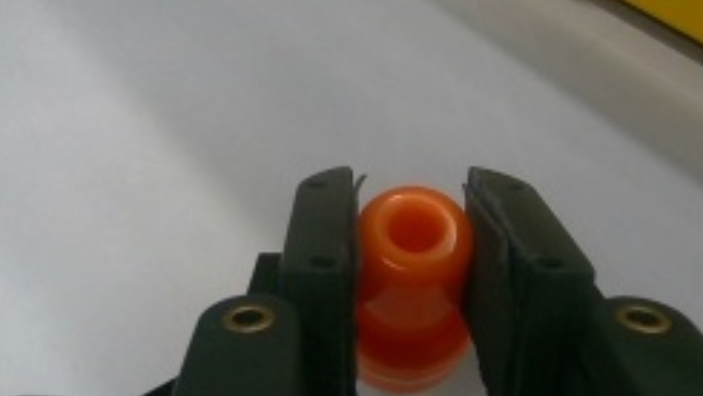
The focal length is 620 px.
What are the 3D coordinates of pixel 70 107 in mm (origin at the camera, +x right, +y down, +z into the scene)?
(-80, -26, 178)

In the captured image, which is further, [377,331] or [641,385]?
[377,331]

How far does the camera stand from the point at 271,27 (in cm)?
20.5

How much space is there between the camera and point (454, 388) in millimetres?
134

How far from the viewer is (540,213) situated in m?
0.089

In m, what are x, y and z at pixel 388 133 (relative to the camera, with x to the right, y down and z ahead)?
(0.011, -0.018, 0.179)

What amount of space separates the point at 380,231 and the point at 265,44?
121mm

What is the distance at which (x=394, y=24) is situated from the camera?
0.210 metres

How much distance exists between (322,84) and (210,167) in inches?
1.77

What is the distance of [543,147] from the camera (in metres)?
0.178

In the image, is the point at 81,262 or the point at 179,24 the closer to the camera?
the point at 81,262

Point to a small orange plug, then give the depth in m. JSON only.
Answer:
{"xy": [411, 285], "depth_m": 0.094}

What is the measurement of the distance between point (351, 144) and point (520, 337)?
0.345ft

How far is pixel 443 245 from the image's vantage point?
0.314 ft

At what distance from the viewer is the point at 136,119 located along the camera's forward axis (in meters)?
0.177

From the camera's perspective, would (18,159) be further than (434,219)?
Yes

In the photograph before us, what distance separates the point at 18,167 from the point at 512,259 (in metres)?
0.138

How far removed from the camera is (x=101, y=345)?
13.5 cm
